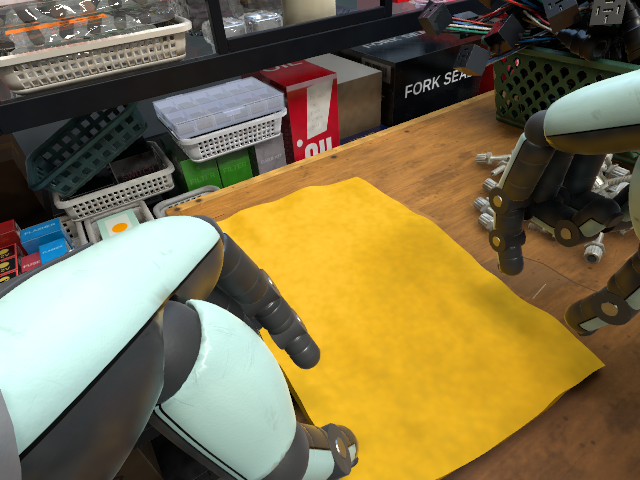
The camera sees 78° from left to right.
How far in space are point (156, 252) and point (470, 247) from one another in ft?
0.934

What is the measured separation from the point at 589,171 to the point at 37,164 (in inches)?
23.99

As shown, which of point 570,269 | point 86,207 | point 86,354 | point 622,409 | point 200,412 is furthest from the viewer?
point 86,207

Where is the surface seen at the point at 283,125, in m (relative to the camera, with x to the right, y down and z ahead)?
(-0.055, -0.173, 0.601)

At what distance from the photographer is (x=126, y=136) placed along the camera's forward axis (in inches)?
20.62

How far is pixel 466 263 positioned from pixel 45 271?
282mm

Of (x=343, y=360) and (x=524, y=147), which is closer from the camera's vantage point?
(x=524, y=147)

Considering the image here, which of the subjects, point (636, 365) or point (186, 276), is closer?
point (186, 276)

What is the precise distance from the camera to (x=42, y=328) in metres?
0.061

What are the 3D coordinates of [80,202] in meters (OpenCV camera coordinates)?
(-0.297, -0.047, 0.495)

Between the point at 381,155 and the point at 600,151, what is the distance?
304mm

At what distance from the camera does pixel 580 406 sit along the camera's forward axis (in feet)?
0.726

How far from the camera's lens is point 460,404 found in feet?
0.728

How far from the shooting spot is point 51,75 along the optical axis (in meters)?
0.340

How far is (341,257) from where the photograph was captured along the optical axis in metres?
0.323

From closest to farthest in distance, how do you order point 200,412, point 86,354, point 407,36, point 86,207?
point 86,354 < point 200,412 < point 86,207 < point 407,36

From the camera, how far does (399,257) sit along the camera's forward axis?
31.8cm

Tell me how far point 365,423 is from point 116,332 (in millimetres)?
178

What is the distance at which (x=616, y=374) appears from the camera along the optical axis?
0.234m

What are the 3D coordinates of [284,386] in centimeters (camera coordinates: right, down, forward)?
(-0.9, 3.7, 10.1)

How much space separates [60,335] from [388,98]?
28.08 inches

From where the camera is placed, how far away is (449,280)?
0.295 meters

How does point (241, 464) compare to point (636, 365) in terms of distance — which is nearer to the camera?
point (241, 464)
